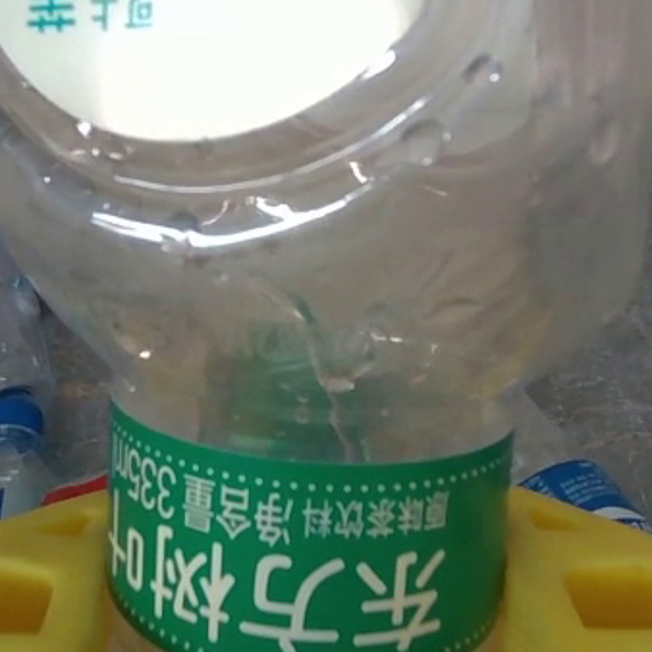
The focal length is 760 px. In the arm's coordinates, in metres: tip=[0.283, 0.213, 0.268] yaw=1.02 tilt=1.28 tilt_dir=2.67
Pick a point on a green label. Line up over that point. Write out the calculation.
Green label: at (311, 558)
Where the gripper would land: (311, 524)
Gap right in the image ≈ 0.007 m
Gap up in the image ≈ -0.017 m
Image right, in the arm's axes = (cos(yaw), sin(yaw)) = (cos(1.02), sin(1.02)) = (0.523, 0.852)
Image up, in the arm's axes = (-sin(yaw), cos(yaw)) = (-0.852, 0.523)
Move = gap right · image right + gap up · image up = 0.007 · (0.523, 0.852) + (-0.017) · (-0.852, 0.523) = (0.018, -0.003) m
New position = tip + move = (0.283, 0.213) + (0.018, -0.003) = (0.301, 0.210) m
Distance to move = √(0.018² + (-0.003)²) = 0.018 m
Lined up before the move (within 0.02 m)? 0.018 < 0.02, so yes
